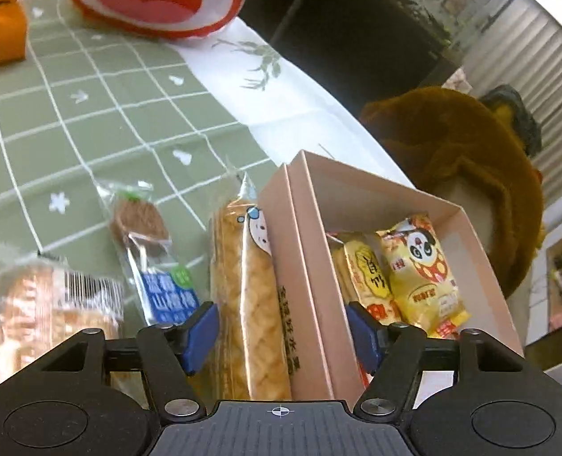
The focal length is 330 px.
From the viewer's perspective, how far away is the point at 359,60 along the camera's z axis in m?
1.842

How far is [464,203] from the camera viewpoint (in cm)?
62.2

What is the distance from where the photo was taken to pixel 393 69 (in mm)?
1729

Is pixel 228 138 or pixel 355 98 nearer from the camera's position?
pixel 228 138

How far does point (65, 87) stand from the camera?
0.701ft

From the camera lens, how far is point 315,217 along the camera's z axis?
0.166 metres

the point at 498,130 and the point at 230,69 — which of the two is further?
the point at 498,130

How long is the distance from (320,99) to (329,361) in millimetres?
337

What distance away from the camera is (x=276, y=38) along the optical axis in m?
2.155

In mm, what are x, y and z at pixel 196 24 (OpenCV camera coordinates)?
(-95, -230, 316)

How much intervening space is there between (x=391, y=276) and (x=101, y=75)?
29.6 centimetres

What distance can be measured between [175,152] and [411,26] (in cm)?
189.0

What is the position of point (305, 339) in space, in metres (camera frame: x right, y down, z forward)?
(0.011, 0.052, 0.148)

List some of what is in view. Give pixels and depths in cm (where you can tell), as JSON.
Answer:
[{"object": "pink box", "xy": [309, 256], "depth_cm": 16.2}, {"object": "blue-labelled lollipop snack", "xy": [154, 262], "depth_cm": 16.6}, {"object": "table", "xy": [55, 114], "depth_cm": 19.7}, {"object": "long waffle biscuit pack", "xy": [243, 293], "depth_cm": 15.5}, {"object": "clear-wrapped pastry", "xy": [47, 314]}, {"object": "yellow panda snack packet", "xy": [420, 275], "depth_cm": 23.0}]

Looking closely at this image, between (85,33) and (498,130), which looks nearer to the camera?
(85,33)

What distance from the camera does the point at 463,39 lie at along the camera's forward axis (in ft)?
5.015

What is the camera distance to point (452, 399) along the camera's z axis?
0.057m

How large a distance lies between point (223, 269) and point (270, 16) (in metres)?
2.378
